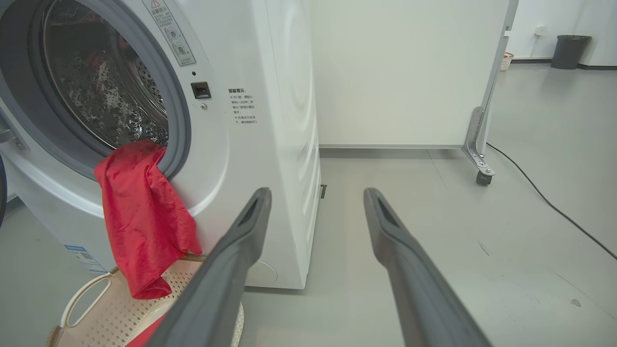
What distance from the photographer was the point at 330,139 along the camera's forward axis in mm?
965

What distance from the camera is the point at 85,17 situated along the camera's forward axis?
1.496 ft

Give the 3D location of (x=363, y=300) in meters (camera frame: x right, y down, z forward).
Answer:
(0.123, 0.241, 0.519)

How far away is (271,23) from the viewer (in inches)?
11.10

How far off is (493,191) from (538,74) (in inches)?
86.17

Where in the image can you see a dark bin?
(570,50)

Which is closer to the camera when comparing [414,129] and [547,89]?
[414,129]

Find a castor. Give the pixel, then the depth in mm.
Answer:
(482, 177), 795 mm

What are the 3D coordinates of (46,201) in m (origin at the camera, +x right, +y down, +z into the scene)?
(-0.514, 0.020, 0.438)

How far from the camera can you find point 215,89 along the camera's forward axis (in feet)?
0.982

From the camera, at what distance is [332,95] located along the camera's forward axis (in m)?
0.856

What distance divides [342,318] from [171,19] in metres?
0.564

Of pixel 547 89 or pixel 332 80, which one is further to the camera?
pixel 547 89

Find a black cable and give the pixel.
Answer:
(564, 215)

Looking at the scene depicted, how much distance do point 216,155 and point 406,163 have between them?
2.695 feet

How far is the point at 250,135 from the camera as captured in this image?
0.312 meters

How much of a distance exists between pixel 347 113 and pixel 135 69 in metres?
0.687

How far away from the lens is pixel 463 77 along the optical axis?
75.4 centimetres

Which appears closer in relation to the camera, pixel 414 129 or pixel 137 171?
pixel 137 171

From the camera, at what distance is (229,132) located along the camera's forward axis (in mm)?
312
